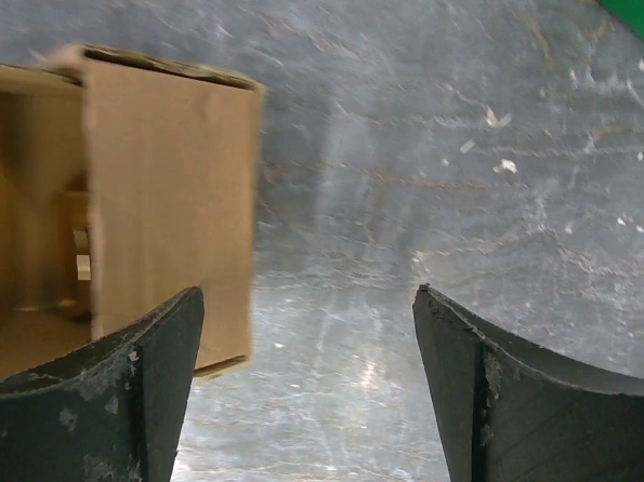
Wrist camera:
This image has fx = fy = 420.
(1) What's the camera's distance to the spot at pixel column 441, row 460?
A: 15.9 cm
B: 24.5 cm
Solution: B: 24.5 cm
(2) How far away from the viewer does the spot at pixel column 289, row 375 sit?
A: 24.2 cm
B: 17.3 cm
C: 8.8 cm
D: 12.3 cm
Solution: A: 24.2 cm
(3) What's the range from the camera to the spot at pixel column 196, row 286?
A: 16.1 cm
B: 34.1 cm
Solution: A: 16.1 cm
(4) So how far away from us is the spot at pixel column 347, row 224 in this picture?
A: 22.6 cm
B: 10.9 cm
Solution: A: 22.6 cm
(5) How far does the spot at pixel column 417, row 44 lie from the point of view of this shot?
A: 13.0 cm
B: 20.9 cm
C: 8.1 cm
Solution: B: 20.9 cm
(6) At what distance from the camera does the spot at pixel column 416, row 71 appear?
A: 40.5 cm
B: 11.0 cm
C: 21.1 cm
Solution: C: 21.1 cm
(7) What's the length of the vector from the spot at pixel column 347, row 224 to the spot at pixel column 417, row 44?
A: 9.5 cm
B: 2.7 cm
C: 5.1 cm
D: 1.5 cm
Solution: A: 9.5 cm
